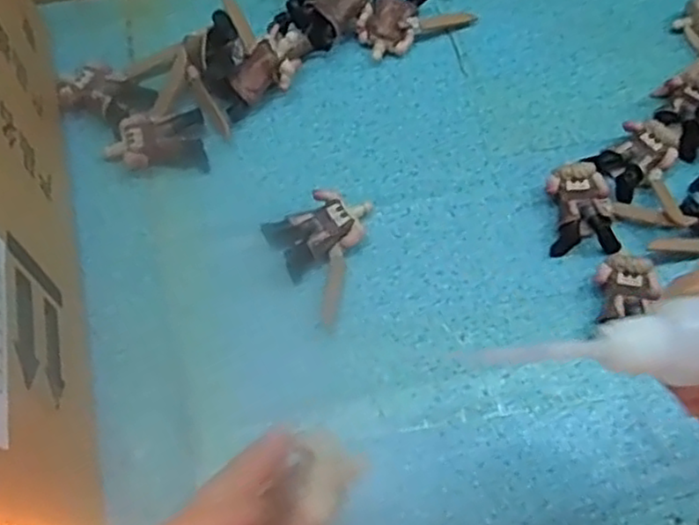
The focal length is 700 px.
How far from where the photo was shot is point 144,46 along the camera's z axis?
0.459m

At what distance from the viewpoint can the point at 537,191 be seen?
0.416 m

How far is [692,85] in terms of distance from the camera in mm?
438

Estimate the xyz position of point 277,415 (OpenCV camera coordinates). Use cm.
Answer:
(-3.6, 7.7, 35.2)

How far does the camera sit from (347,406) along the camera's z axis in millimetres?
353

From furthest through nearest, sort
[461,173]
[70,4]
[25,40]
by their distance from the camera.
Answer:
1. [70,4]
2. [461,173]
3. [25,40]

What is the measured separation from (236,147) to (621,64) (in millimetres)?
262

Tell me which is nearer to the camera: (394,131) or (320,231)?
(320,231)

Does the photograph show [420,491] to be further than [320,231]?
No

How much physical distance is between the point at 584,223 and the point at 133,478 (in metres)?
0.276

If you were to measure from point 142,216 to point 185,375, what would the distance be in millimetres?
100

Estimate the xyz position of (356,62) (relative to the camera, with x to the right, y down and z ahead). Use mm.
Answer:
(5, -132, 459)

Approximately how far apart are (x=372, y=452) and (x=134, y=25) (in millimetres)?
326

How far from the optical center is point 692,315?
0.191 metres

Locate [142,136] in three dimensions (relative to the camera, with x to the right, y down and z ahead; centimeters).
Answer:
(-12.0, -7.3, 40.5)

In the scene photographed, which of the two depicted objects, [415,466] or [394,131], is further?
[394,131]

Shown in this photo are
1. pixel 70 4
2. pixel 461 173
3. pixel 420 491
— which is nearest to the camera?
pixel 420 491

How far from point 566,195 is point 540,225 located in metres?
0.023

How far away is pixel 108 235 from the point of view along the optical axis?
0.392m

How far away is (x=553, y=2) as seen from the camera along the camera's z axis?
49.7 centimetres

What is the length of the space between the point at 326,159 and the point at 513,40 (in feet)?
0.533

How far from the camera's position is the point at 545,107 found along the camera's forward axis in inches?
17.63

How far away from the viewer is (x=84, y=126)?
0.426m
